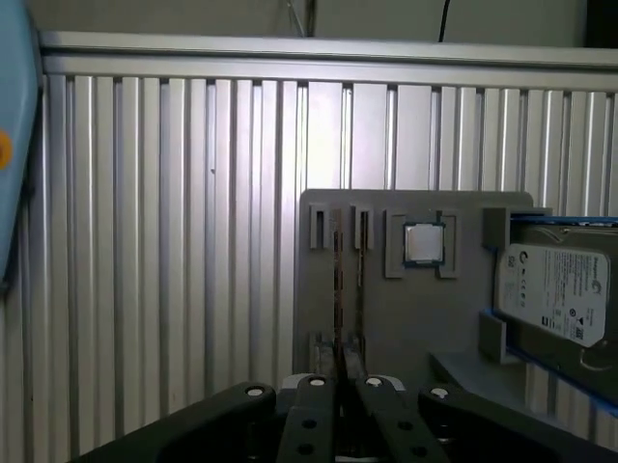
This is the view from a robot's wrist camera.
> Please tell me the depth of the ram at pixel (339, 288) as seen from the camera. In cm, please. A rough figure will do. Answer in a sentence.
The range from the camera to the ram at pixel (339, 288) is 33 cm.
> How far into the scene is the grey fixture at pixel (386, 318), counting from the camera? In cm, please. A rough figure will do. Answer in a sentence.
The z-distance from the camera to the grey fixture at pixel (386, 318) is 33 cm.
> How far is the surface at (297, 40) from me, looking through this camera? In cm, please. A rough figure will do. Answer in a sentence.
From the viewpoint of this photo, the surface at (297, 40) is 33 cm away.
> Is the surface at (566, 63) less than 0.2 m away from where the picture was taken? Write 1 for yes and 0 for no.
0
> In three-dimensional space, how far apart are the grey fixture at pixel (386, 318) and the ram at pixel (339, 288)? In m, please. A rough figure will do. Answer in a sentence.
The direct distance between the grey fixture at pixel (386, 318) and the ram at pixel (339, 288) works out to 0.05 m.
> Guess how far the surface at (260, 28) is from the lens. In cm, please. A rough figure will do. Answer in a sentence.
From the lens, the surface at (260, 28) is about 34 cm away.
